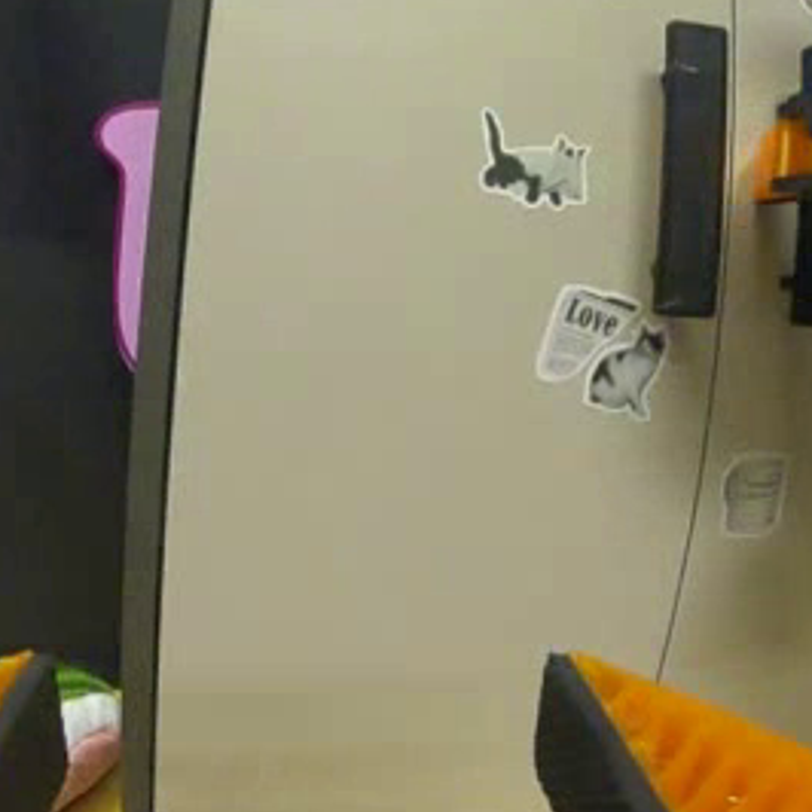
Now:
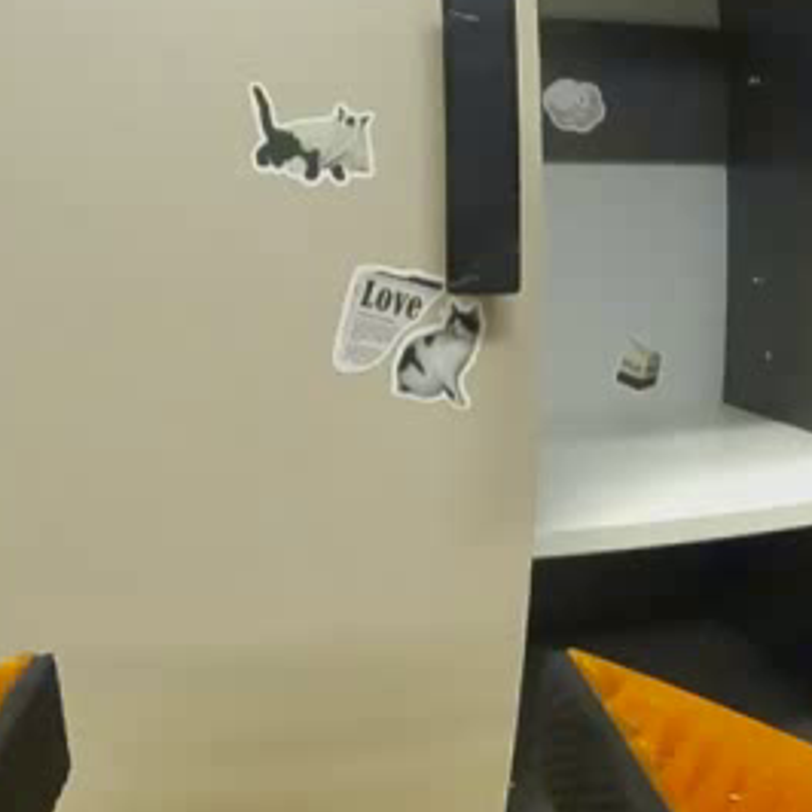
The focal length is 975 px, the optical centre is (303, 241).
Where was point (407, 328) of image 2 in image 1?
[602, 344]
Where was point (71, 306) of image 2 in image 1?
[298, 304]
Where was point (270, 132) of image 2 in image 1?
[497, 156]
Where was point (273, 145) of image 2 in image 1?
[499, 167]
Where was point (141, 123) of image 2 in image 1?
[380, 137]
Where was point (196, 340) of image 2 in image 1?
[414, 344]
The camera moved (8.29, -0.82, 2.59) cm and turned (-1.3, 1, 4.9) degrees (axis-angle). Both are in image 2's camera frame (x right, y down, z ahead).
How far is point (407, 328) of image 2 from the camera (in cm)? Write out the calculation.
Match in image 1: (602, 344)
Lens distortion: too large to triangulate
Depth ≈ 37.5 cm
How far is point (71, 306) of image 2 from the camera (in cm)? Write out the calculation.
Match in image 1: (298, 304)
Lens distortion: too large to triangulate
Depth ≈ 37.0 cm
